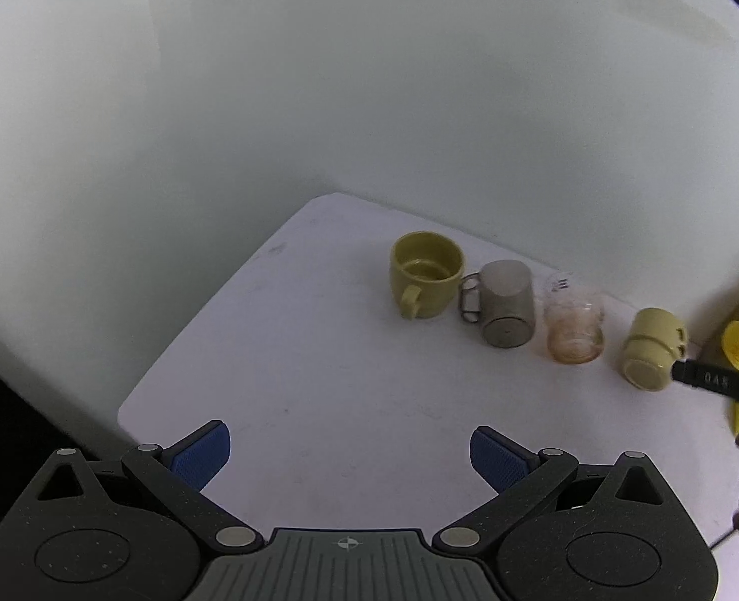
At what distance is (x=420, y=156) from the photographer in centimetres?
52.0

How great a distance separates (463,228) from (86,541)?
59.0cm

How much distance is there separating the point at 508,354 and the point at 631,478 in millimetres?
387

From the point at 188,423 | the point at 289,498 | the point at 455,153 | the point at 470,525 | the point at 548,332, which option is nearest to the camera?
the point at 470,525

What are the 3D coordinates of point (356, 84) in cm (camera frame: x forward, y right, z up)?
(47.5, -1.5, 31.0)

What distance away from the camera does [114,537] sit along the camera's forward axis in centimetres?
4.6

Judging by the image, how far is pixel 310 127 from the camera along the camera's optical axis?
562mm

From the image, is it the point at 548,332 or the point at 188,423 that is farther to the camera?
the point at 548,332

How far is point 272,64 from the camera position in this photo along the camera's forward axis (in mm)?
495

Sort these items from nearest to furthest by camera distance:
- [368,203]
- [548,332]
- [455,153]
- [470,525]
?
[470,525] < [548,332] < [455,153] < [368,203]

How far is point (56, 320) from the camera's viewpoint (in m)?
0.571

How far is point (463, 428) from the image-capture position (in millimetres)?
381

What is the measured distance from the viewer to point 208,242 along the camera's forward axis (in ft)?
2.913

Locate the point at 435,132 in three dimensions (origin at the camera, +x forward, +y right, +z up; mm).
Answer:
(482, 92, 234)

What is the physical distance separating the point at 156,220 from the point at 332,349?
56.2 centimetres

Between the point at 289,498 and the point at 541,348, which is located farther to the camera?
the point at 541,348

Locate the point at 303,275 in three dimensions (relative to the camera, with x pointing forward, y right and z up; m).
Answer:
(0.524, -0.093, 0.035)

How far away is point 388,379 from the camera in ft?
1.380

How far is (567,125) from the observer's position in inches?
15.10

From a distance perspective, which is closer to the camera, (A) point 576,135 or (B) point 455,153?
(A) point 576,135

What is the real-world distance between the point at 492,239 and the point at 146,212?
2.245 feet

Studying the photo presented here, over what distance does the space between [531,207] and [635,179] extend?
16.1cm

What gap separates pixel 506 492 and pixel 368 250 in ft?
1.649
